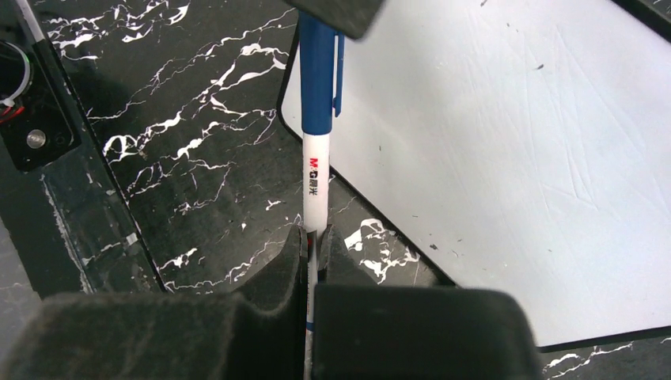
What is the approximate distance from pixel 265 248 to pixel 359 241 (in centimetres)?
9.0

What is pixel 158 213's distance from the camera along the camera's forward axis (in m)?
0.34

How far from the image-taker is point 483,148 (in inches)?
8.01

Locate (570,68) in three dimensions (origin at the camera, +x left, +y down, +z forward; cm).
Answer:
(-10.7, -5.7, 15.5)

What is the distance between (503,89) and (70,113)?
41.2cm

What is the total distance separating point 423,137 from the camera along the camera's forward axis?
22.6 centimetres

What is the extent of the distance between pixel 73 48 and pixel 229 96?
0.18 metres

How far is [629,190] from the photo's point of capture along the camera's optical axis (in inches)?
6.57

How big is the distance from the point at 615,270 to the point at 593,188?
0.182 feet

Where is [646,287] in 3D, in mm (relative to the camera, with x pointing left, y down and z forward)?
(-171, 52, 188)

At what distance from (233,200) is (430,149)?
7.81 inches

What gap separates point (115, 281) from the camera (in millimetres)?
336

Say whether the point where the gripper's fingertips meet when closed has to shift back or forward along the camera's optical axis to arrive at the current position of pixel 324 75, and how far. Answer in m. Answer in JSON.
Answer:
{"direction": "back", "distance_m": 0.039}

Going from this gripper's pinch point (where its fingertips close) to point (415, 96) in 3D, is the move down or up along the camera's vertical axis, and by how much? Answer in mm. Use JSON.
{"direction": "up", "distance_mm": 78}

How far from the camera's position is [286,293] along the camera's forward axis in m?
0.07

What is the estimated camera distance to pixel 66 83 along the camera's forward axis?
1.188ft

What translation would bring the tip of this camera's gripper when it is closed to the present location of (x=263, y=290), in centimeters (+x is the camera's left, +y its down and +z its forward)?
(0.9, 0.5, -7.1)

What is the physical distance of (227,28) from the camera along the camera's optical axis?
0.35m

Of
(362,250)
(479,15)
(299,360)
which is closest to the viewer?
(299,360)

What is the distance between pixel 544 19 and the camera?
15.1cm

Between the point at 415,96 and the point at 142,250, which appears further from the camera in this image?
the point at 142,250

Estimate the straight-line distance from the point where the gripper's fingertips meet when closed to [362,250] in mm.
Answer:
180

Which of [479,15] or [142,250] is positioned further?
[142,250]

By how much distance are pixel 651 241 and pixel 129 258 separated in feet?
1.32

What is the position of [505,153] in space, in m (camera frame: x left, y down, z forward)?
(-0.097, -0.023, 0.197)

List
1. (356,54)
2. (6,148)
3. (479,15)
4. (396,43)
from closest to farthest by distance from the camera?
(479,15), (396,43), (356,54), (6,148)

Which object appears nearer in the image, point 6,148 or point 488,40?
point 488,40
